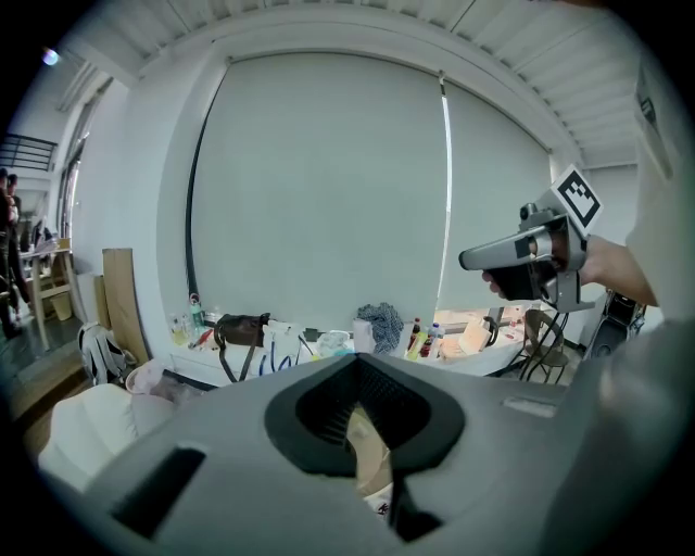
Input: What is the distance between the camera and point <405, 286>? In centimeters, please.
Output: Estimated at 100.7 centimeters.
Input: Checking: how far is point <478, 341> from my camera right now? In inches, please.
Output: About 40.0 inches from the camera.
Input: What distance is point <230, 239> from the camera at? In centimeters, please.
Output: The camera is 88.0 centimeters from point <230, 239>.
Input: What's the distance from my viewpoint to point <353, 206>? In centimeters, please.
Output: Maybe 89.8 centimeters.
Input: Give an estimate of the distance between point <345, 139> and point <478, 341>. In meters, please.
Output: I'd say 1.663 meters.
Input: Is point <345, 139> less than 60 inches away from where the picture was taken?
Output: yep
